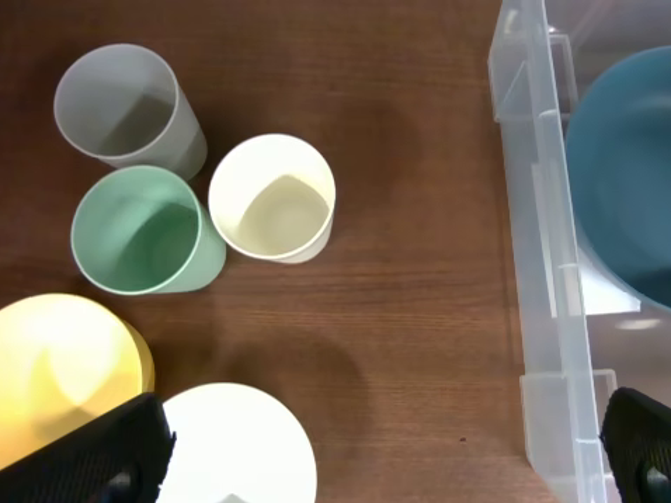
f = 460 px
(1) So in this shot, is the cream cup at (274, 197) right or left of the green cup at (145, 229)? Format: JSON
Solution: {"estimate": "right"}
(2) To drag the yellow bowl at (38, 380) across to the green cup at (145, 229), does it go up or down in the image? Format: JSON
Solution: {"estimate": "up"}
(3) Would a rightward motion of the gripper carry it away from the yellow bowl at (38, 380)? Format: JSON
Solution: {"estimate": true}
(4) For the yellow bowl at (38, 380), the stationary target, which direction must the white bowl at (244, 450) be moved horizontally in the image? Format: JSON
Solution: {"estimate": "left"}
